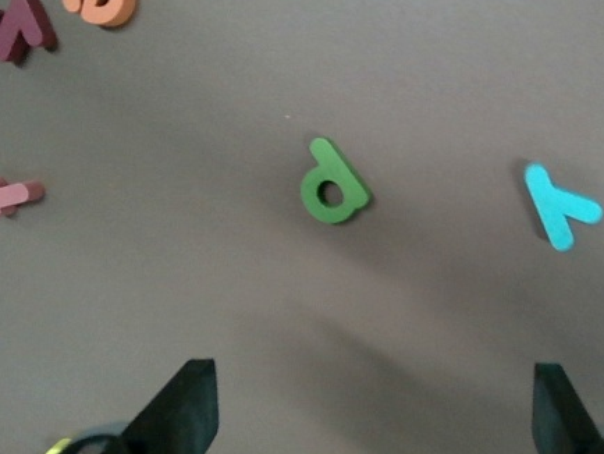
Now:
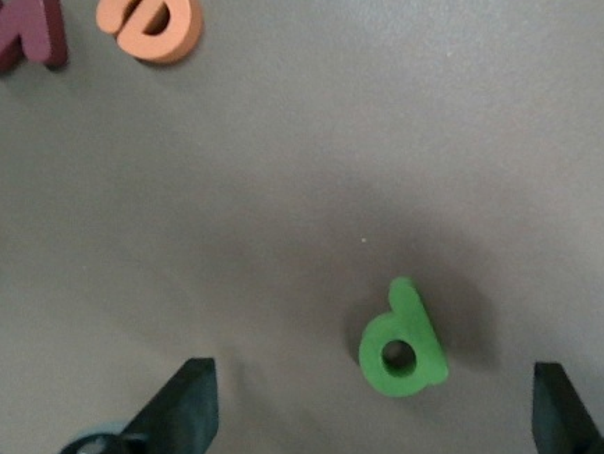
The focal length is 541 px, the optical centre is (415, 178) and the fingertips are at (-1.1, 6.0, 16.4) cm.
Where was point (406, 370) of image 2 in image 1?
[337, 202]
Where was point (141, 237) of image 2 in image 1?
[139, 153]
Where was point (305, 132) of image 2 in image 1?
[228, 49]
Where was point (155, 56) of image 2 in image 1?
[108, 20]
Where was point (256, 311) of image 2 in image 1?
[228, 186]
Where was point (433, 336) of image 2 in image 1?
[350, 173]
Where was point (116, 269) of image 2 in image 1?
[130, 180]
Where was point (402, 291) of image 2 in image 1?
[320, 147]
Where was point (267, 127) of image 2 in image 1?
[200, 52]
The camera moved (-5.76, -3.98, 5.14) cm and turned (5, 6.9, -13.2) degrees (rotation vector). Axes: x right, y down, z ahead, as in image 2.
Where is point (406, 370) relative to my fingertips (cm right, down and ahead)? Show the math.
Match in image 1: (337, 202)
Lens distortion: small
Corrected for the turn = (337, 202) rotated by (-5, -6.9, 13.2) degrees = (260, 224)
Disparity in x = 260 - 406 = -146 px
Pixels from centre = 260 - 415 = -155 px
Depth = (focal length · move right - pixels from centre · move ahead) / disparity = (541 · (-5.76) - (-155) · 5.14) / (-146) = (-3116.16 - (-796.7)) / (-146) = -2319.46 / (-146) = 15.9 cm
Right of the camera = (x - centre x) · depth / focal length = (406 - 415) · 15.9 / 541 = -0.3 cm
Down from the camera = (y - centre y) · depth / focal length = (370 - 178) · 15.9 / 541 = 5.6 cm
From the fingertips = (right, down, depth) - fingertips = (-0.3, 5.6, 15.9) - (-1.1, 6.0, 16.4) = (0.8, -0.4, -0.5) cm
Would the fingertips close on that exact spot? yes
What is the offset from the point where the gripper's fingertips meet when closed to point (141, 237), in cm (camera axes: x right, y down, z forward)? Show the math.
Match in image 1: (139, 153)
Lens distortion: small
Corrected for the turn = (139, 153) rotated by (-5, -6.9, 13.2) degrees = (62, 125)
Disparity in y = 125 - 237 = -112 px
Pixels from centre = 125 - 178 = -53 px
Depth = (focal length · move down - pixels from centre · move ahead) / disparity = (541 · (-3.98) - (-53) · 5.14) / (-112) = (-2153.18 - (-272.42)) / (-112) = -1880.76 / (-112) = 16.8 cm
Right of the camera = (x - centre x) · depth / focal length = (141 - 415) · 16.8 / 541 = -8.5 cm
Down from the camera = (y - centre y) · depth / focal length = (237 - 178) · 16.8 / 541 = 1.8 cm
From the fingertips = (right, down, depth) - fingertips = (-8.5, 1.8, 16.8) - (-1.1, 6.0, 16.4) = (-7.4, -4.2, 0.4) cm
Would the fingertips close on that exact spot? no
